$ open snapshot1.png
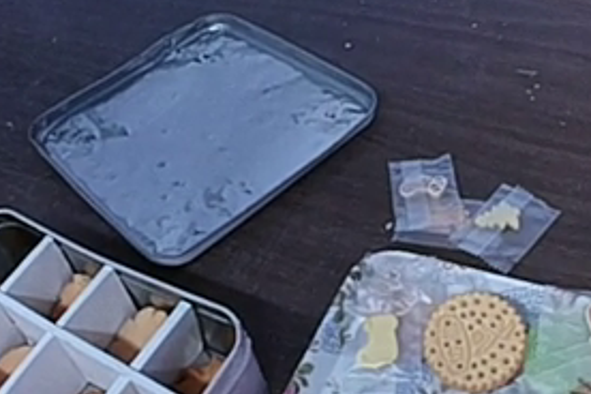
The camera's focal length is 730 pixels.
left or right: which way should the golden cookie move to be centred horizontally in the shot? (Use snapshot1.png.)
Left

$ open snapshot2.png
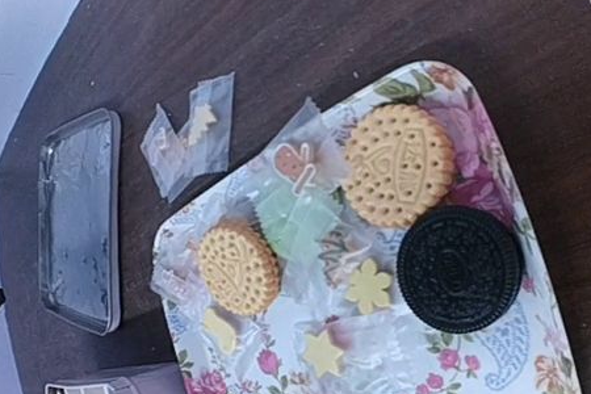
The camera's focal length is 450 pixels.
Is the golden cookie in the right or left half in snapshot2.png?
Right

